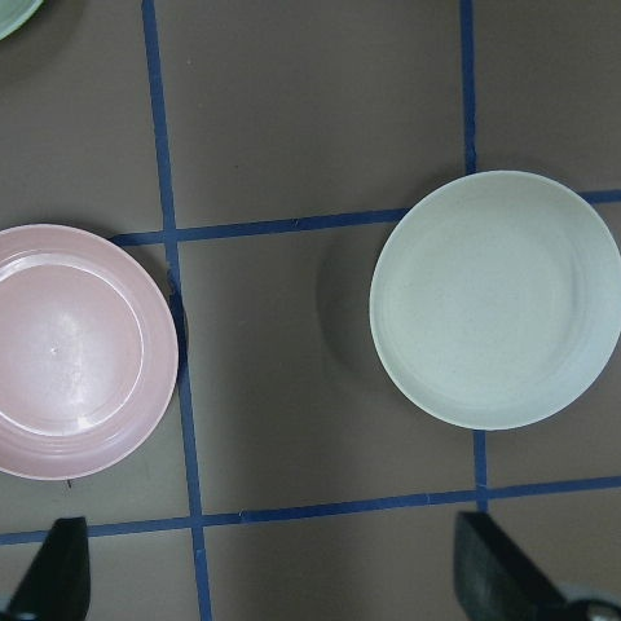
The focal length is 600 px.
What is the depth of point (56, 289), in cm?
48.2
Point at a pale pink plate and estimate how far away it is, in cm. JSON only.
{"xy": [49, 337], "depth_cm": 48.8}
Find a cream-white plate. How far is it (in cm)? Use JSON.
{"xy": [497, 294], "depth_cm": 48.4}
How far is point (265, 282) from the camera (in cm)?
48.6
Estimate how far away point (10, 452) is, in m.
0.489
